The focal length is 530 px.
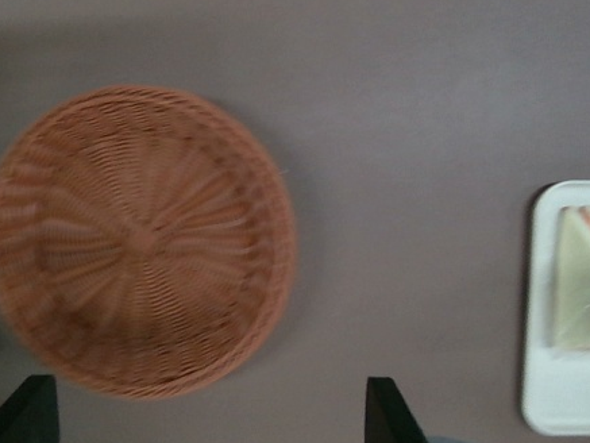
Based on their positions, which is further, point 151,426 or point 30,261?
point 151,426

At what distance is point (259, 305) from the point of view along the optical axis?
0.492 metres

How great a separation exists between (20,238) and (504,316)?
494 millimetres

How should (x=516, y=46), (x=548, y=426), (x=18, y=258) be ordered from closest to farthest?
(x=18, y=258) < (x=516, y=46) < (x=548, y=426)

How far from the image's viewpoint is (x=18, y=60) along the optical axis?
19.63 inches

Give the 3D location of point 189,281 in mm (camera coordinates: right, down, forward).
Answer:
(-107, 61, 522)

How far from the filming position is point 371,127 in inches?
20.75

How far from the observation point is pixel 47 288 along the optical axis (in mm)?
509

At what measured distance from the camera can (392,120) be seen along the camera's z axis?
527 millimetres

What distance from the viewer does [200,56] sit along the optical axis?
509mm

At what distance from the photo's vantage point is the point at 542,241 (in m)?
0.546

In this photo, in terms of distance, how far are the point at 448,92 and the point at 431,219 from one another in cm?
12.7

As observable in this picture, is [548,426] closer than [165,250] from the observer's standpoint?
No

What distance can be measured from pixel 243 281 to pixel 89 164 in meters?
0.191

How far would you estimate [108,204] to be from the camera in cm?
50.9

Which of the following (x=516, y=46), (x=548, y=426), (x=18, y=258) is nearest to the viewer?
(x=18, y=258)

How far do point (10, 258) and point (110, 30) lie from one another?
0.796ft

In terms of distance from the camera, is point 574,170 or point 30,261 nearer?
point 30,261

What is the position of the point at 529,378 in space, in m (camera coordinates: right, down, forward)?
(0.242, 0.163, 0.563)

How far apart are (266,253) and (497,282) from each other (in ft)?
0.795

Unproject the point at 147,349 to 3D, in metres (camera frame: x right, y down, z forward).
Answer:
(-0.149, 0.129, 0.520)

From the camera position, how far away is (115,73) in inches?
19.90

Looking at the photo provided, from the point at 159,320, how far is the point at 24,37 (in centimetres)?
31.4
